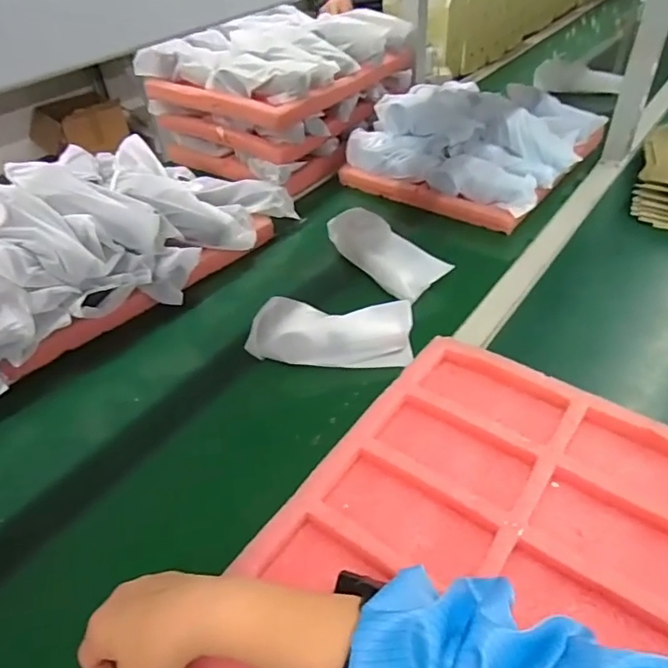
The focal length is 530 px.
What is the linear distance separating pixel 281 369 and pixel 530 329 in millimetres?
656

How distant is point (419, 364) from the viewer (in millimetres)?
590

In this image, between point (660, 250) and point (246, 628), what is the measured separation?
89.6 centimetres

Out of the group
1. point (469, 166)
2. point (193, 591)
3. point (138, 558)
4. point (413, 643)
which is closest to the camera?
point (413, 643)

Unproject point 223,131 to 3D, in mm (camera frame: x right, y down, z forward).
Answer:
(-200, -368, 962)

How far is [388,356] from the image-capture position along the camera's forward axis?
0.63 m

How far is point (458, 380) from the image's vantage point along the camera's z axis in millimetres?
588

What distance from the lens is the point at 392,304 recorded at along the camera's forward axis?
0.63 metres

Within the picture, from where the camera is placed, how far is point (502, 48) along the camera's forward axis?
152.3 cm

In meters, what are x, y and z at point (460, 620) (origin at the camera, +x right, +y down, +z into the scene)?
(0.076, 0.171, 0.317)

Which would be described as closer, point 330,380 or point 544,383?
point 544,383

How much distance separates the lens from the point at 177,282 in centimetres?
73.0

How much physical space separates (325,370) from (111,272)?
30.8 cm

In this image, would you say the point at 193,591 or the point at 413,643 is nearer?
the point at 413,643

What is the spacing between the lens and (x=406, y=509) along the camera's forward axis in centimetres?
47.6

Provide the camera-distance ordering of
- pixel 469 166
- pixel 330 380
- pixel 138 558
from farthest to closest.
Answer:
pixel 469 166
pixel 330 380
pixel 138 558

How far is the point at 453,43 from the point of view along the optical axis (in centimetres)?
132.7

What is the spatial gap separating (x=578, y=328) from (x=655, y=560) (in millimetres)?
691

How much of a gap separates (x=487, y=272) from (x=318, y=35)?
1.812 feet

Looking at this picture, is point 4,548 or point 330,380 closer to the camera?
point 4,548

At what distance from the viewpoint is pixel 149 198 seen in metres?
0.74

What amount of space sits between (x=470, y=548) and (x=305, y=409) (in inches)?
9.03

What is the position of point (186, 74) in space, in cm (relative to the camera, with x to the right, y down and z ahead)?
(-27.4, -48.2, 98.4)
